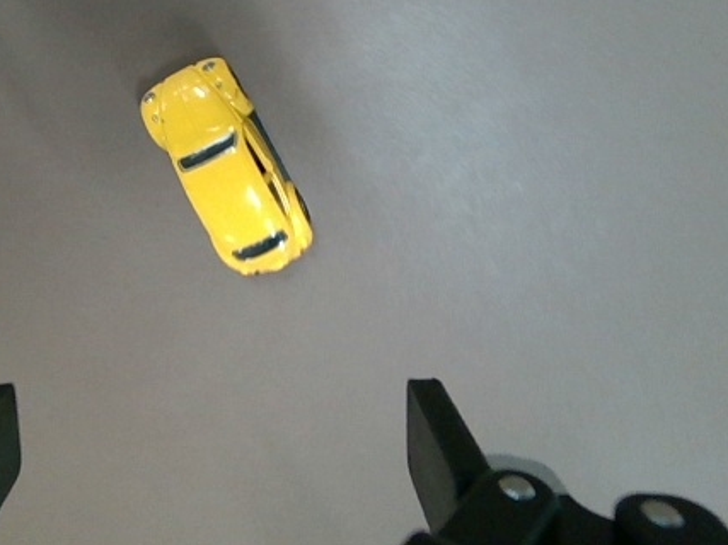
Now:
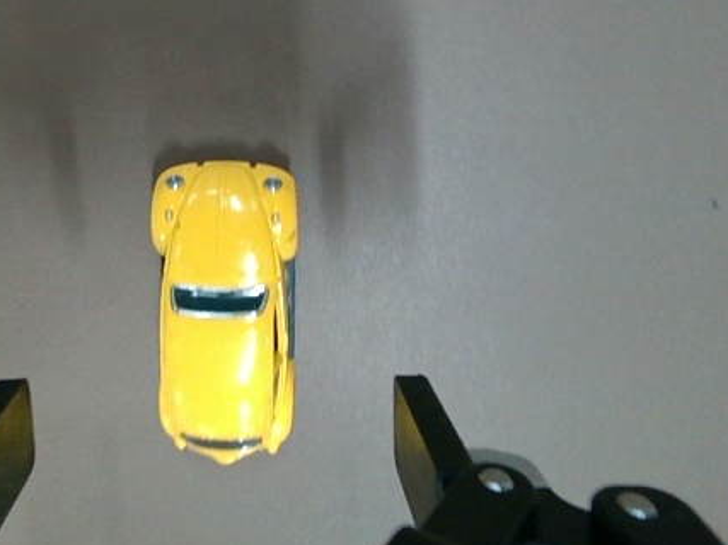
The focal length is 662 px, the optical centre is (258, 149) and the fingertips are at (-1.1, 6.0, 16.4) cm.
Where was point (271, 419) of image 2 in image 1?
[286, 213]
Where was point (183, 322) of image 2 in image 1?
[192, 176]
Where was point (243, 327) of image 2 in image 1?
[230, 159]
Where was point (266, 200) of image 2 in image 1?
[209, 78]
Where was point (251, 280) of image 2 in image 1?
[222, 130]
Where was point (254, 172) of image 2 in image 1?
[196, 67]
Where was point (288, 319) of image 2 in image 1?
[270, 152]
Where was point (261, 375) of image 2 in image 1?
[258, 184]
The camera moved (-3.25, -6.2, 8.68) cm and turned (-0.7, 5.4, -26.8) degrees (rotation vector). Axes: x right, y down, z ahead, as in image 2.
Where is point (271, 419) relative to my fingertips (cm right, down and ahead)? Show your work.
Same point in image 1: (286, 213)
Lens distortion: small
With the camera's turn undone = (286, 213) rotated by (0.7, -5.4, 26.8) degrees = (196, 197)
Shift in y = 197 - 419 = -222 px
Pixels from centre = 197 - 149 = 48 px
Depth = (focal length * move down - pixels from centre * move ahead) / shift = (662 * (-6.2) - 48 * 8.68) / (-222) = (-4104.4 - 416.64) / (-222) = -4521.04 / (-222) = 20.4 cm
Right of the camera = (x - centre x) * depth / focal length = (271 - 258) * 20.4 / 662 = 0.4 cm
Down from the camera = (y - centre y) * depth / focal length = (419 - 149) * 20.4 / 662 = 8.3 cm
Offset = (right, down, depth) - fingertips = (0.4, 8.3, 20.4) - (-1.1, 6.0, 16.4) = (1.5, 2.3, 4.0) cm
Between the fingers? no
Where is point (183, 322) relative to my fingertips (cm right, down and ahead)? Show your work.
Same point in image 1: (192, 176)
Lens distortion: small
With the camera's turn undone = (192, 176) rotated by (0.7, -5.4, 26.8) degrees = (127, 121)
Shift in y = 121 - 322 = -201 px
Pixels from centre = 121 - 149 = -28 px
Depth = (focal length * move down - pixels from centre * move ahead) / shift = (662 * (-6.2) - (-28) * 8.68) / (-201) = (-4104.4 - (-243.04)) / (-201) = -3861.36 / (-201) = 19.2 cm
Right of the camera = (x - centre x) * depth / focal length = (183 - 258) * 19.2 / 662 = -2.2 cm
Down from the camera = (y - centre y) * depth / focal length = (322 - 149) * 19.2 / 662 = 5.0 cm
Offset = (right, down, depth) - fingertips = (-2.2, 5.0, 19.2) - (-1.1, 6.0, 16.4) = (-1.1, -1.0, 2.8) cm
Between the fingers? no
